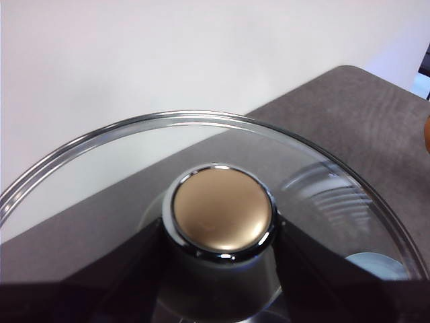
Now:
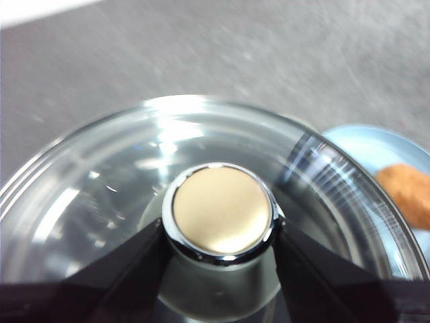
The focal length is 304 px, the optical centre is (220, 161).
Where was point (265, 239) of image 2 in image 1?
moved
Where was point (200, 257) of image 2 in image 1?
moved
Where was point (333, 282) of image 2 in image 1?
on the gripper
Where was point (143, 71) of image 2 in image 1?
hidden
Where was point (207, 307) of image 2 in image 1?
moved
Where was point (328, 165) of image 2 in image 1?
hidden
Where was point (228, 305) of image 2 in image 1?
moved
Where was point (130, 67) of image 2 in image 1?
hidden
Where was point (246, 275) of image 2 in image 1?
moved
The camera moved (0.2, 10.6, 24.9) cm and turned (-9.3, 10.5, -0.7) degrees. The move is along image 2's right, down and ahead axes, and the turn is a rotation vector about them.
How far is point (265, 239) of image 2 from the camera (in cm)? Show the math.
Same point in image 1: it moved, so can't triangulate
Estimated depth ~ 9.9 cm
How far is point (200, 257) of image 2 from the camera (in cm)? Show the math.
Same point in image 1: it moved, so can't triangulate
Estimated depth ~ 9.5 cm
